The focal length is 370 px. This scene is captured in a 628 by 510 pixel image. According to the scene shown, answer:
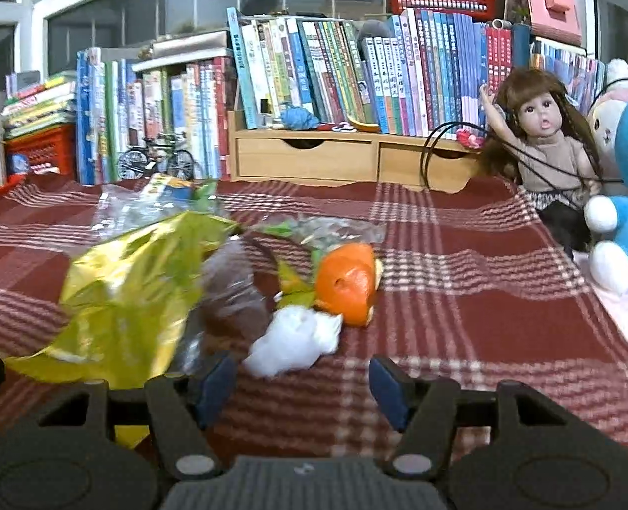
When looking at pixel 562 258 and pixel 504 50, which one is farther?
pixel 504 50

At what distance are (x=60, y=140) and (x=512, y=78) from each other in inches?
33.34

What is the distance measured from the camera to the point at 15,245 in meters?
0.366

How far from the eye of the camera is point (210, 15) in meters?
0.801

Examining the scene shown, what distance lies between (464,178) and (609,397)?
1.560ft

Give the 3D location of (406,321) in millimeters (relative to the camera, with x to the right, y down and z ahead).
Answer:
(66, 46, 253)

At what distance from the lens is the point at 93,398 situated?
0.231 ft

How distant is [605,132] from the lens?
1.288ft

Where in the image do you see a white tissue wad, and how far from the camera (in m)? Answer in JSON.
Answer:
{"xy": [295, 342], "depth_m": 0.197}

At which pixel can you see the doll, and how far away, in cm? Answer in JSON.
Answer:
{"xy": [544, 141], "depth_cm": 43.8}

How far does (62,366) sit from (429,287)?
0.266 meters

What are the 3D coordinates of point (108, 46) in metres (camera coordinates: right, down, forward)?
(-0.612, -0.638, 0.862)

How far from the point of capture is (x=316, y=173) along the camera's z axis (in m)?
0.628

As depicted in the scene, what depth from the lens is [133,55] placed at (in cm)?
65.3

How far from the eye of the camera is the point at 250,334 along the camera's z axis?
236mm

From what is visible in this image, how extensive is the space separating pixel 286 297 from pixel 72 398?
19.3 centimetres

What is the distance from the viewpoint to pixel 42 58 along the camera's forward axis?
79.3 centimetres

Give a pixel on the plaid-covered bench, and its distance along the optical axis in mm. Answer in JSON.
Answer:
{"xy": [484, 300], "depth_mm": 274}

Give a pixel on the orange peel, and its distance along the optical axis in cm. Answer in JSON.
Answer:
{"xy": [347, 285], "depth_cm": 23.9}

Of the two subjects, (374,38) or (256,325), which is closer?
(256,325)

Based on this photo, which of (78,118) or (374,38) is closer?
(374,38)
